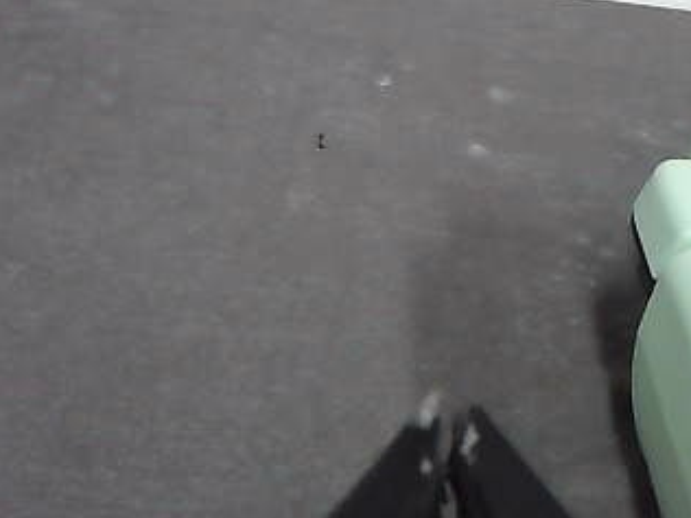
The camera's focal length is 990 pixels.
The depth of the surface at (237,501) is 28.3 cm.
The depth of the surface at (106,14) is 56.4 cm.
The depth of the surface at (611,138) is 50.1 cm.
